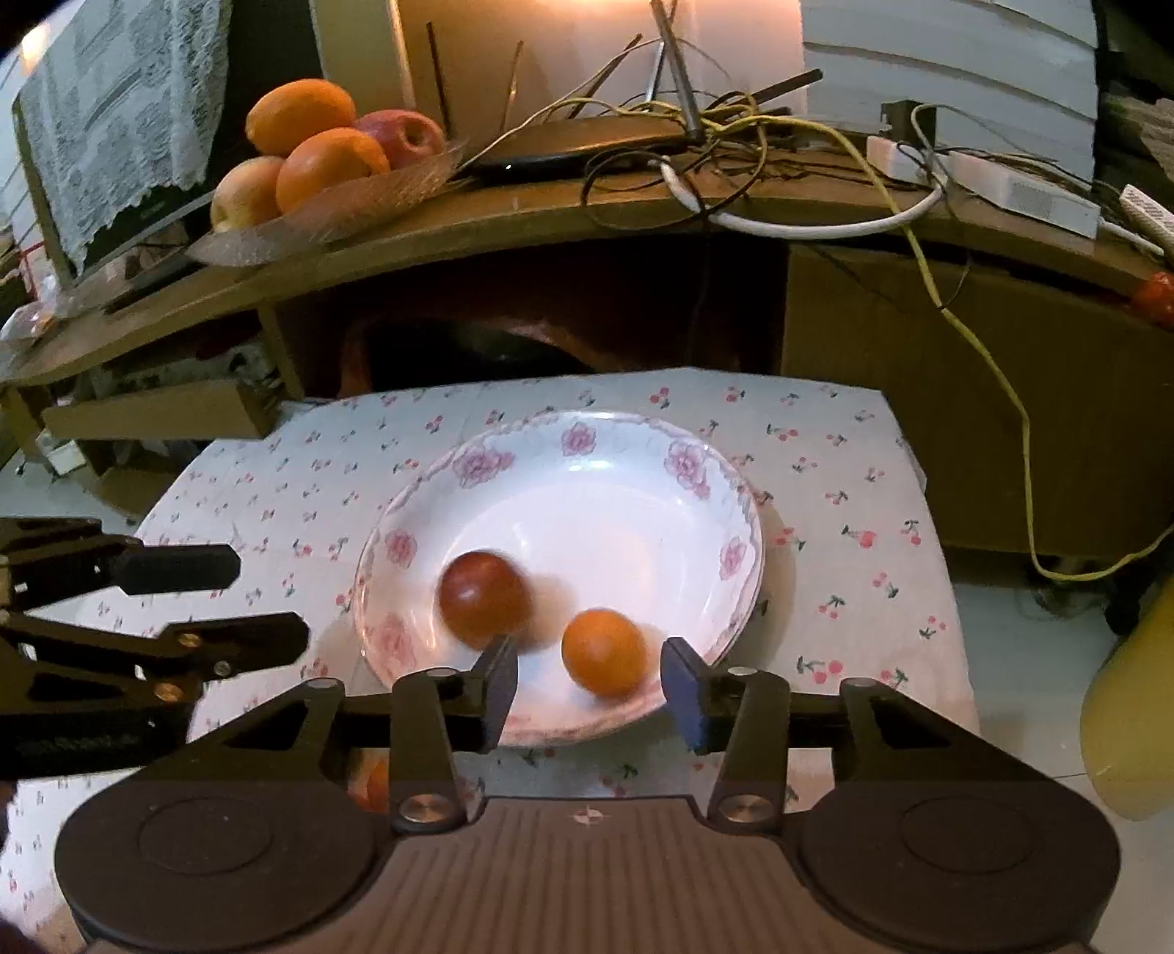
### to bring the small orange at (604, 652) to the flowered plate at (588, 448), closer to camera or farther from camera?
farther

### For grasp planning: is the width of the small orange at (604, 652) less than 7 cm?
yes

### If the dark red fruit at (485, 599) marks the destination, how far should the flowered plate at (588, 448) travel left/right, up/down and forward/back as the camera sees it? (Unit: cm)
left 4.1 / down 6.9 / back 7.4

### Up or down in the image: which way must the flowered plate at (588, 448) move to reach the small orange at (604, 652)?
down

